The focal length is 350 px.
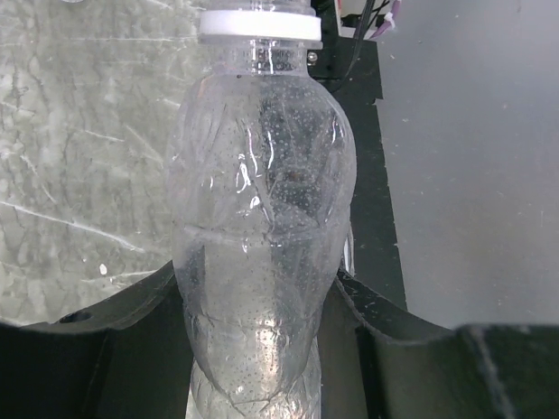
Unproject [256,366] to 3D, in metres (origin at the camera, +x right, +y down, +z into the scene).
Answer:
(-0.006, 0.043, 0.095)

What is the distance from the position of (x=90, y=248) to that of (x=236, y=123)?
0.23 metres

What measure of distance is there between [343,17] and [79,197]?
310mm

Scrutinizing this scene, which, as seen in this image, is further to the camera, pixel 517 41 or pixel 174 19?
pixel 517 41

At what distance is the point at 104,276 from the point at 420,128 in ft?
1.06

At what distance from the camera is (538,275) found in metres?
0.36

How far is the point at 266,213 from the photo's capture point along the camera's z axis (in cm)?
8.2

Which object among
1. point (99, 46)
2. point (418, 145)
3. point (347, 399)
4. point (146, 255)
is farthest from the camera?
point (418, 145)

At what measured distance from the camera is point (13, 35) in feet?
0.95

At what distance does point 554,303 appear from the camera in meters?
0.36

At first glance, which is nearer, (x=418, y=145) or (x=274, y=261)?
(x=274, y=261)

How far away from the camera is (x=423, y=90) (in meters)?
0.37

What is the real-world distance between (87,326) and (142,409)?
0.02m

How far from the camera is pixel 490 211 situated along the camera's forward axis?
0.36 meters

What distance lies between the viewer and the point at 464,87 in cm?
38.9

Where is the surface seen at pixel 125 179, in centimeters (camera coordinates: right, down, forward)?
(-12.6, -2.5, 28.6)

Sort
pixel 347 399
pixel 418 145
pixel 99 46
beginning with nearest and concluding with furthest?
pixel 347 399, pixel 99 46, pixel 418 145

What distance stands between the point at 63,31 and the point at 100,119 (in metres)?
0.09

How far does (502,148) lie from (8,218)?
18.42 inches

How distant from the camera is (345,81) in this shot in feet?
1.15

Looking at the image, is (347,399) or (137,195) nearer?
(347,399)

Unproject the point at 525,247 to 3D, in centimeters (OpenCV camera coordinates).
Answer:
(25.3, 4.0, 36.3)

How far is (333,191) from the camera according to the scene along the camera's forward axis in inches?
3.54
